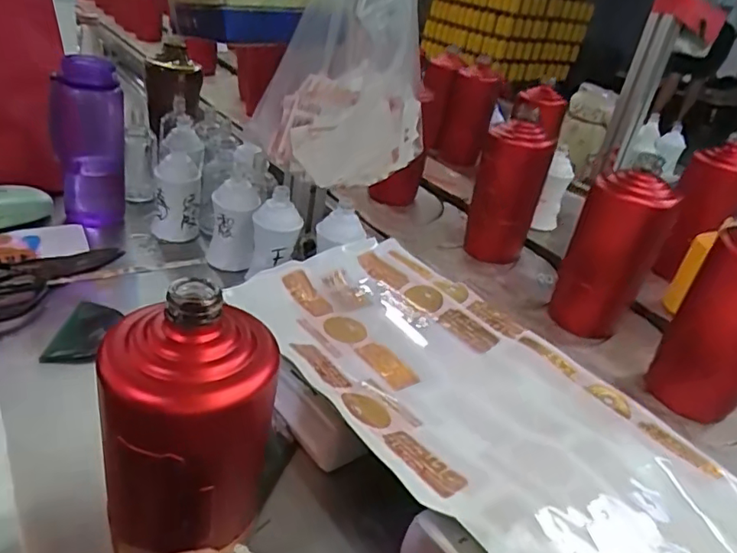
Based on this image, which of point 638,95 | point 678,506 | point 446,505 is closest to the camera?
point 446,505

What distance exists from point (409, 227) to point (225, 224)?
0.282 metres

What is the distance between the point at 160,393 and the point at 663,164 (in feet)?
4.131

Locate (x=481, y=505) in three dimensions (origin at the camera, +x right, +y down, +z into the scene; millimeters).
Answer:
(70, 142, 347)

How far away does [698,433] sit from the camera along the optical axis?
1.704ft

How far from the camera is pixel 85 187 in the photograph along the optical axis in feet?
2.180

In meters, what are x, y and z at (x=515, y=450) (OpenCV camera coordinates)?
(0.107, 0.128, 0.409)

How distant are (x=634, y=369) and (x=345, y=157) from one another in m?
0.377

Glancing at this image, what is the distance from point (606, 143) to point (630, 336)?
52.8 centimetres

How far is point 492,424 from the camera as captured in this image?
16.96 inches

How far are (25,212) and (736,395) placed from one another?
29.74 inches

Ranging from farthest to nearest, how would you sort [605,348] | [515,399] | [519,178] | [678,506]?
[519,178]
[605,348]
[515,399]
[678,506]

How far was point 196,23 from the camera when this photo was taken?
1.665 ft

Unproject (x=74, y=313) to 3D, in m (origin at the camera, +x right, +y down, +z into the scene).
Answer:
(-0.290, 0.036, 0.528)

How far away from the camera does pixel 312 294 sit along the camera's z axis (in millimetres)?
541

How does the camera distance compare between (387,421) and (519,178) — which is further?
(519,178)

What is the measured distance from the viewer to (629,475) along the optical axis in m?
0.404

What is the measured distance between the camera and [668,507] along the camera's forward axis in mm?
386

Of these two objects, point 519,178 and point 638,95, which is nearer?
point 519,178

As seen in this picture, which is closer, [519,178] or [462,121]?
[519,178]

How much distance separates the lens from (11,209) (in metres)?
0.607

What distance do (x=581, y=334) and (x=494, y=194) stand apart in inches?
7.66

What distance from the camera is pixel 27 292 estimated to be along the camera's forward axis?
535mm
